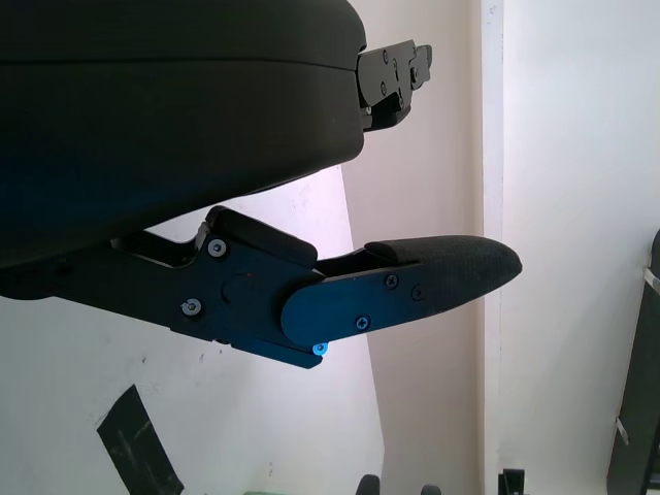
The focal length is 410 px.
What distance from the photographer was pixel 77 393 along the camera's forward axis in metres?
0.136

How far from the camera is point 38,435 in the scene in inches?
4.82

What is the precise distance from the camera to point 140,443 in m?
0.159

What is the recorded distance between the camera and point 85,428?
0.137 metres

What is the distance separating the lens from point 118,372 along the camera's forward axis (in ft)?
0.498

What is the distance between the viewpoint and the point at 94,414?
0.462 ft

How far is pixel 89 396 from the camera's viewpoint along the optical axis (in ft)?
0.459

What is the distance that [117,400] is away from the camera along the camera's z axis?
15.0 centimetres

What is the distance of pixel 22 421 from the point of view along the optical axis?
119mm
